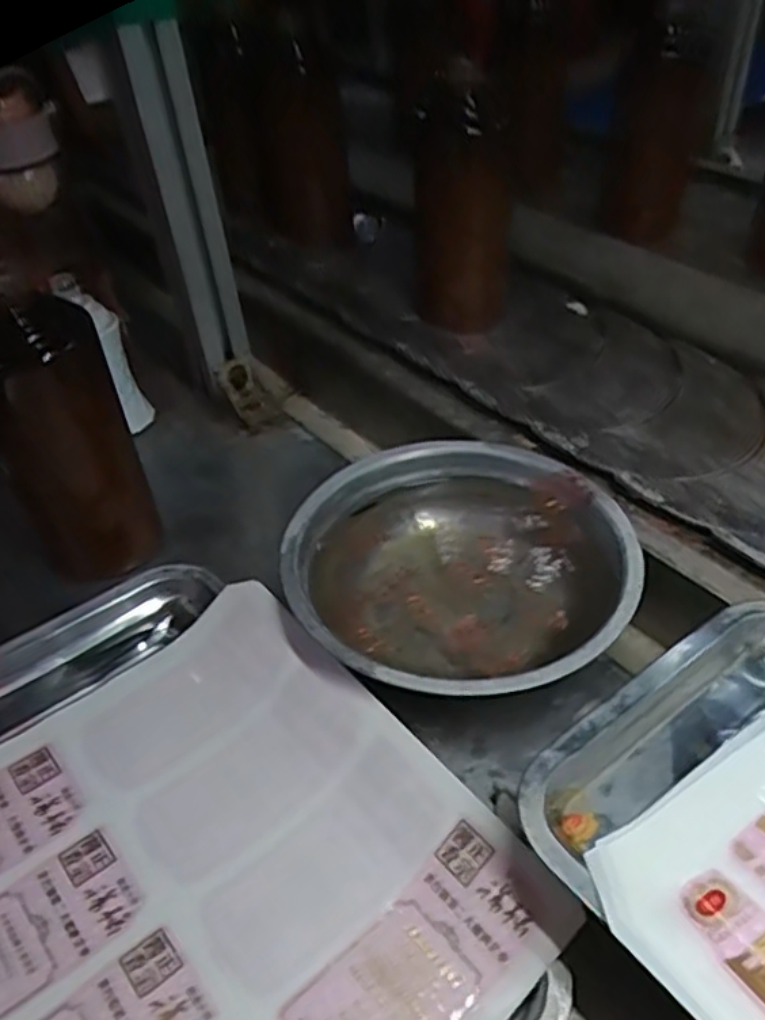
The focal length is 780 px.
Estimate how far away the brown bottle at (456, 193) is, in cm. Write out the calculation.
Edges: (460, 54), (460, 334)
Physical size ≈ 24.4 cm
Size in the image = 334 - 54 = 280 px
Distance from the camera = focal length · physical size / size in the image = 780 · 24.4 / 280 = 68.0 cm
